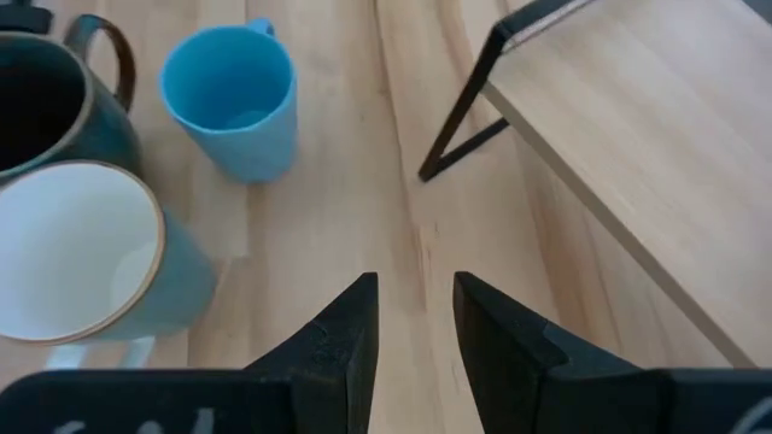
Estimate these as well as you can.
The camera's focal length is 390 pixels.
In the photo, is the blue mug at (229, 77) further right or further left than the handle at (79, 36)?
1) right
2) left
1

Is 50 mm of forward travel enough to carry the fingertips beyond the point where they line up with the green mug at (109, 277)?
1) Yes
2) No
2

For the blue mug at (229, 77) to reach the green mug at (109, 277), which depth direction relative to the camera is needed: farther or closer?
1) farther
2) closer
2

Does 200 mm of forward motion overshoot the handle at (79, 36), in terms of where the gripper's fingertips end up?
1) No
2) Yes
1

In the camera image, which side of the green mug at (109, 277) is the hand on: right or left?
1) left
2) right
2

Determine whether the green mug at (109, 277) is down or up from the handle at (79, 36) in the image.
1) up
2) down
2

